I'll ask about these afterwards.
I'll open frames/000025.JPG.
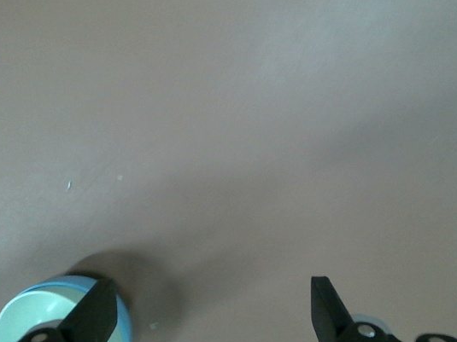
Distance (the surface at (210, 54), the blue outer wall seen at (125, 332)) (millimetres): 291
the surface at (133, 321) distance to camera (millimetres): 370
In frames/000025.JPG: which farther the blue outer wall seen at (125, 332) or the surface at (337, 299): blue outer wall seen at (125, 332)
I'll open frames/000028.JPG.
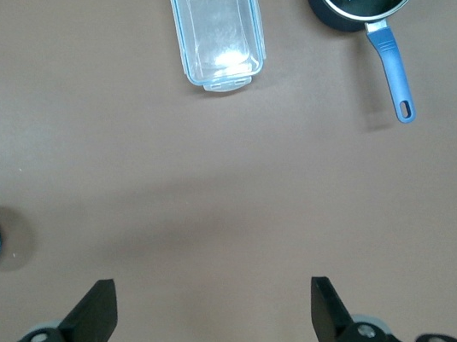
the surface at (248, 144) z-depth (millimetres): 634
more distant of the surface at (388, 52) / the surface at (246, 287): surface at (246, 287)
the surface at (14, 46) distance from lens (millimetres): 623
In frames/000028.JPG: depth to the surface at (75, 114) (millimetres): 637
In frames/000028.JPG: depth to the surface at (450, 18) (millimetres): 581
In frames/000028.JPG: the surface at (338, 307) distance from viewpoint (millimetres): 120
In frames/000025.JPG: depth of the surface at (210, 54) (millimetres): 324
